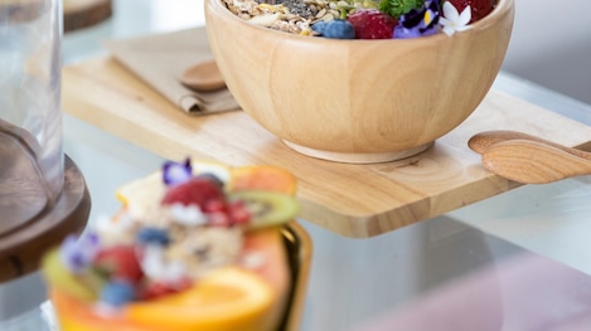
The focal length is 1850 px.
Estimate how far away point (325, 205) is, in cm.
92.6
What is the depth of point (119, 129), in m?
1.051
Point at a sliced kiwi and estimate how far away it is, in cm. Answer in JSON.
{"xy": [266, 207], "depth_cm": 79.9}
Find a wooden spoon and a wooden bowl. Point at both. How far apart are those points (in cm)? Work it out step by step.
Wooden spoon: at (203, 77), depth: about 108.0 cm
Wooden bowl: at (358, 71), depth: about 90.7 cm
Difference in the image plane: about 7.6 cm
Depth difference = 108.0 - 90.7 = 17.3 cm
Straight-line distance = sqrt(difference in the image plane^2 + depth difference^2) = sqrt(7.6^2 + 17.3^2) = 18.9 cm
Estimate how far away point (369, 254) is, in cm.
93.0
